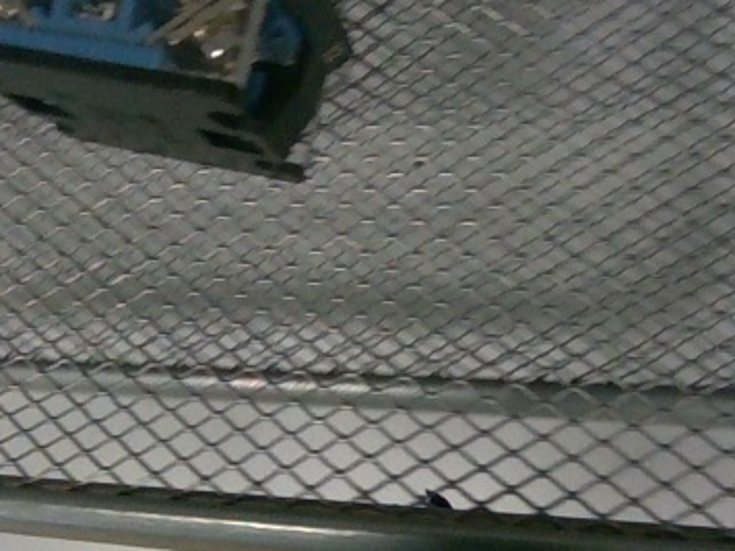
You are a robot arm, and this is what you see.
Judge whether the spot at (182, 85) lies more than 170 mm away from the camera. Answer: no
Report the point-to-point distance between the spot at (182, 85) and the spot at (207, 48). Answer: They're about 5 mm apart.
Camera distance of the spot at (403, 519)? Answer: I'd say 82 mm.
